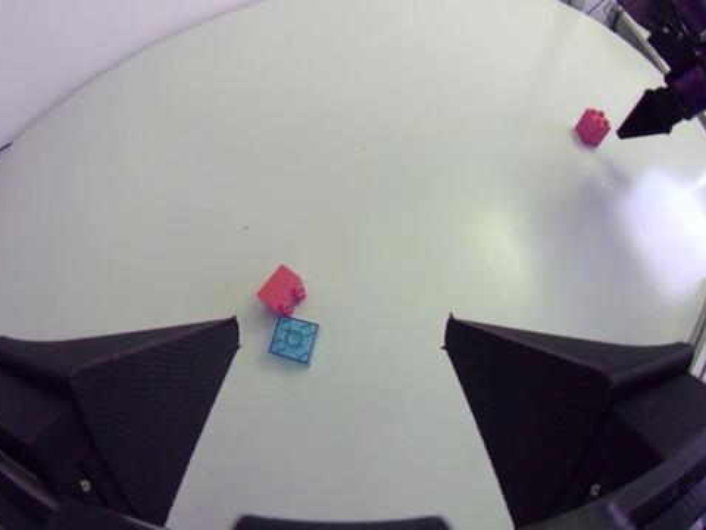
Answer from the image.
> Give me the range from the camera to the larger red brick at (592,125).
Its depth is about 32.4 cm.
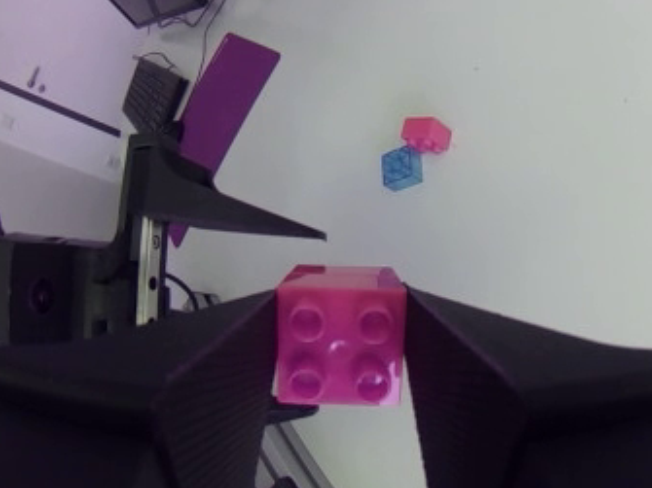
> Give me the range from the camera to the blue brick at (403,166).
Its depth is about 38.0 cm.
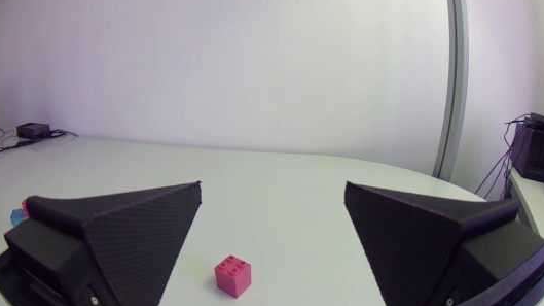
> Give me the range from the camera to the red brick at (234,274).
Its depth is about 23.6 cm.
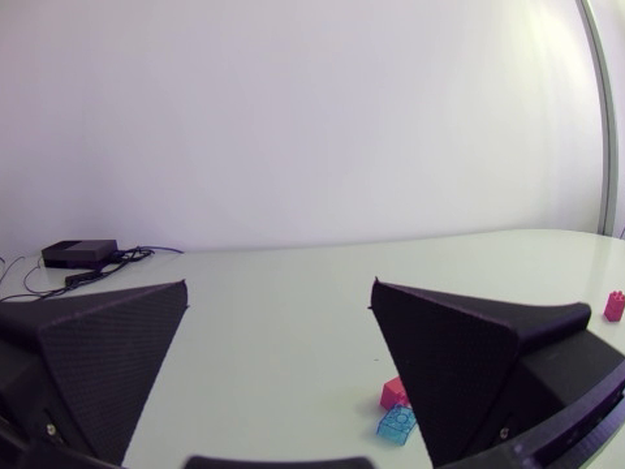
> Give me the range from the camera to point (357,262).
Its depth is about 68.5 cm.
